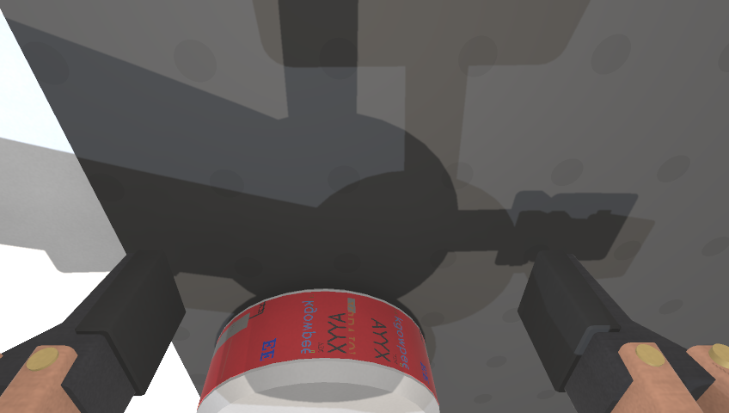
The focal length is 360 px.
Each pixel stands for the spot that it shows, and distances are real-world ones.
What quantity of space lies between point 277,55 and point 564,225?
104 millimetres

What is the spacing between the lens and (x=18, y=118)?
0.299 feet

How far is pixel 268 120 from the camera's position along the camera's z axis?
0.094 metres

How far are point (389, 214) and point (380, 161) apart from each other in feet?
0.063

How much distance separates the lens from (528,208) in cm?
11.7

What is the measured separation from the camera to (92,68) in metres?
0.084

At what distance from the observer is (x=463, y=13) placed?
0.271 ft

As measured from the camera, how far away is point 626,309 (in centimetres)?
15.1

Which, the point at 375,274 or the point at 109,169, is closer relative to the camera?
the point at 109,169

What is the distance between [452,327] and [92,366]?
12.1 cm

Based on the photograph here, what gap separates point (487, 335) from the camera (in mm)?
155

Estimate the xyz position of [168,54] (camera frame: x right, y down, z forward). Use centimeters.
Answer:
(-4.5, -3.5, 8.4)

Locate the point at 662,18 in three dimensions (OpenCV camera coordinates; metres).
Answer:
(0.070, -0.044, 0.086)

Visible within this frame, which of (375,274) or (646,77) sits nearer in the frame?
(646,77)

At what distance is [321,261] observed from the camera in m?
0.124

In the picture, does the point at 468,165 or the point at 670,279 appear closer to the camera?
the point at 468,165
